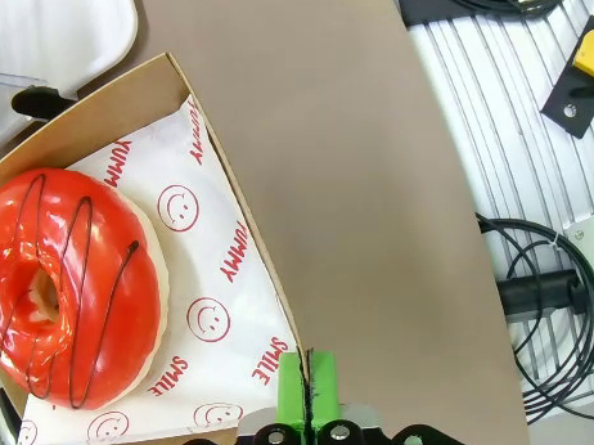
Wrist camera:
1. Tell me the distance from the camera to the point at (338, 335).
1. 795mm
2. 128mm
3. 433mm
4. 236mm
3
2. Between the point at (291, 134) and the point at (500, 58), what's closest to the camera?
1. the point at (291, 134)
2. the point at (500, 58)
1
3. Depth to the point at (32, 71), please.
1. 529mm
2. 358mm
1
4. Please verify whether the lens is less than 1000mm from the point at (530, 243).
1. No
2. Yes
2
